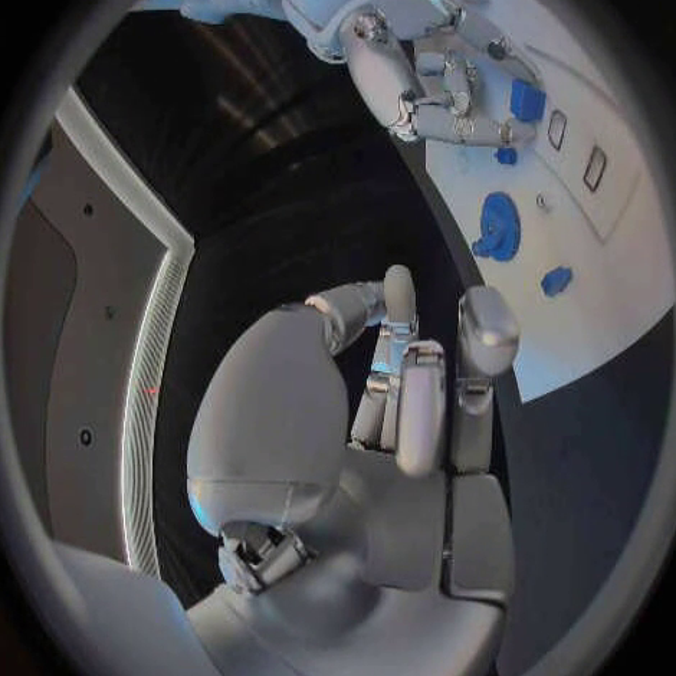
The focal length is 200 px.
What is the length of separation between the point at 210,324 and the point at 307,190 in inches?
36.63

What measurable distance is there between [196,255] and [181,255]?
0.157 metres

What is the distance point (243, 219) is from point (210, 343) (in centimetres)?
83.4

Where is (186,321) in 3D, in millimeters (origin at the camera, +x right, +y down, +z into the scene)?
(-1158, -98, 1215)

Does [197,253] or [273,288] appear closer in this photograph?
[273,288]

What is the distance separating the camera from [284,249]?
1.006 meters

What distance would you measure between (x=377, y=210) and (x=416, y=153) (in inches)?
22.39

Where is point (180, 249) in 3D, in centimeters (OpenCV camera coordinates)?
(-152.6, -67.8, 143.9)

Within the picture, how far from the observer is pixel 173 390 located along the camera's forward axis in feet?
3.455

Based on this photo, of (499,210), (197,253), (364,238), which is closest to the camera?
(499,210)

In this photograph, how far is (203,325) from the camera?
1.096 m

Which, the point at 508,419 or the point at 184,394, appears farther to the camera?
the point at 184,394

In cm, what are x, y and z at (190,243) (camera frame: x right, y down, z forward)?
(-147.7, -74.8, 152.4)

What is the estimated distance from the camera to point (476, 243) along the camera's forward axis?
0.182m

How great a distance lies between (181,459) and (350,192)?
5.244ft

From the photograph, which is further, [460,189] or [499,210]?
[460,189]

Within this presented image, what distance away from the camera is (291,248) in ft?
3.246

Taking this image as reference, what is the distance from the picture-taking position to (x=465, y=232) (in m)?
0.230

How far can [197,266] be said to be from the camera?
4.596 feet

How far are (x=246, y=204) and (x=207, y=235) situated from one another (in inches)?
22.33

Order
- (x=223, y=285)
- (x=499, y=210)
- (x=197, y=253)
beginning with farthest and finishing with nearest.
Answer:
(x=197, y=253), (x=223, y=285), (x=499, y=210)

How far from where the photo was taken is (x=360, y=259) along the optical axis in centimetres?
81.4

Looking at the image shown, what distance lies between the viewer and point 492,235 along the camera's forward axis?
148 millimetres
